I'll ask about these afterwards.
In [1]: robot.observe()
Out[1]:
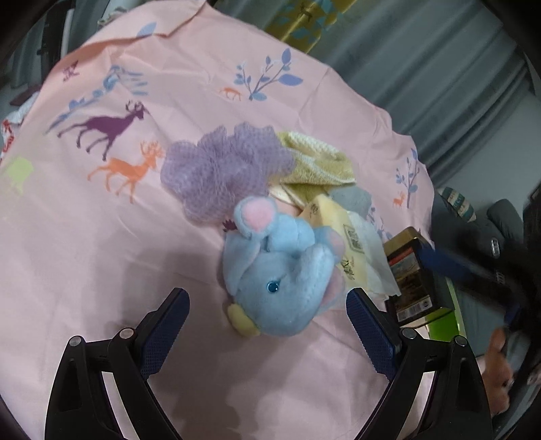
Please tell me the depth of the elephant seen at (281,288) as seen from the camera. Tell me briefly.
Roughly 4.7 inches from the viewpoint.
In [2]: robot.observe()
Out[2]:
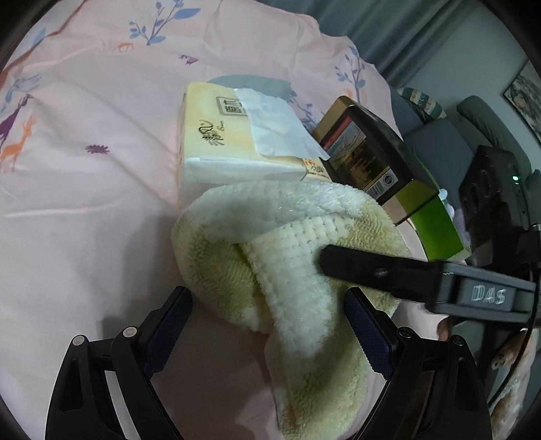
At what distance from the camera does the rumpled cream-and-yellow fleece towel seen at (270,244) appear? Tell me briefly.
Estimated at 4.1 inches.
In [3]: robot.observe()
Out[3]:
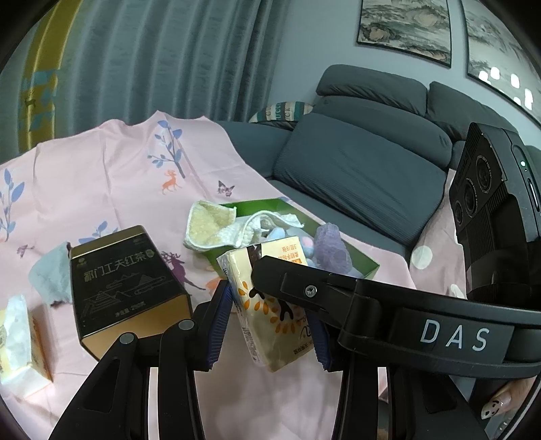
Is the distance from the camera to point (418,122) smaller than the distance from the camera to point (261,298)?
no
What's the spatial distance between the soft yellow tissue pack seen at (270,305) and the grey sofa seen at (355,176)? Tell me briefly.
About 26.3 inches apart.
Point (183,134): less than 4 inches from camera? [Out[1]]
no
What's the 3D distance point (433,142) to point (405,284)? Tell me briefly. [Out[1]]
Around 49.7 inches.
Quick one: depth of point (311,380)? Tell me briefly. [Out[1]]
5.7 inches or so.
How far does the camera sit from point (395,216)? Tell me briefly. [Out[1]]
22.1 inches.
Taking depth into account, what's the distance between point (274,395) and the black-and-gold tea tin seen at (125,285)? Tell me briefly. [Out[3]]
Approximately 7.4 inches.
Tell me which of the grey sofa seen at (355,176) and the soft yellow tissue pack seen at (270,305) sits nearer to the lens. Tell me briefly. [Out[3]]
The soft yellow tissue pack.
